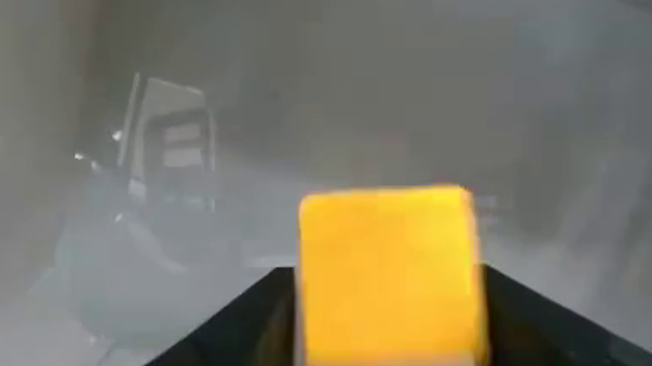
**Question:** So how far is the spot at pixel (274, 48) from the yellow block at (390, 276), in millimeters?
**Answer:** 82

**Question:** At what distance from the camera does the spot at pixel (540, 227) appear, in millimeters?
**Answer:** 159

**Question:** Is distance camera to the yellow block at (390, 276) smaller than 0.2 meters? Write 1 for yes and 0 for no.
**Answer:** 1

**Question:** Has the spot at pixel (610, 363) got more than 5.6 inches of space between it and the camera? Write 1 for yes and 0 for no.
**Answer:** 0

